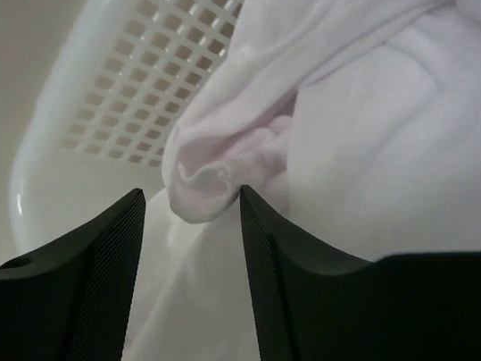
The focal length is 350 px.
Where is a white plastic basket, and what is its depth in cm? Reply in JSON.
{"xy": [149, 38], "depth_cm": 15.5}
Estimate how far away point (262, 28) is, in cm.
15.9
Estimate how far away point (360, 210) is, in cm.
16.5
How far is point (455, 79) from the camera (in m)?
0.137
